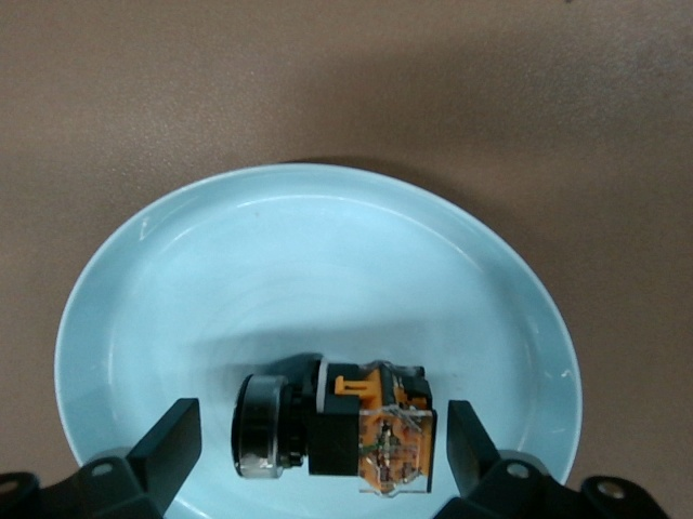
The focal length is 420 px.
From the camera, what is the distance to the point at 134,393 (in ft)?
0.54

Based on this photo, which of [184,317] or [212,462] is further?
[212,462]

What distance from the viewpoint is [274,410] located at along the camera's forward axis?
13.7cm

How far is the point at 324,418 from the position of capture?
0.13 meters

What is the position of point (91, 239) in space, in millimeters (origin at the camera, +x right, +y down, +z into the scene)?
(-95, -9, 153)

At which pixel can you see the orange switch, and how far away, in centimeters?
(357,433), 13.2 centimeters

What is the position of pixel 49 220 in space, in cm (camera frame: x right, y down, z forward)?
(-11.0, -1.6, 15.2)

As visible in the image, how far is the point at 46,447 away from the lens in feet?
0.61

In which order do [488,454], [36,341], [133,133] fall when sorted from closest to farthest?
[488,454] → [133,133] → [36,341]

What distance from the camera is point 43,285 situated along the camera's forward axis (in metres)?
0.16

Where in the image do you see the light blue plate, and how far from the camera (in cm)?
(325, 250), 14.2 cm

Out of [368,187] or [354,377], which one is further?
[354,377]

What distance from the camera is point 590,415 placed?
164mm

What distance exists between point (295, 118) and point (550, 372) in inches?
4.77

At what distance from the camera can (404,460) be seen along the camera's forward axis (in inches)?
5.33

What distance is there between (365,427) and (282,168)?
3.33 inches

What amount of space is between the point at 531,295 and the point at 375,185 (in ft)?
0.20

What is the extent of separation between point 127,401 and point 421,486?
117mm

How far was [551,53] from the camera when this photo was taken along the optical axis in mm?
126
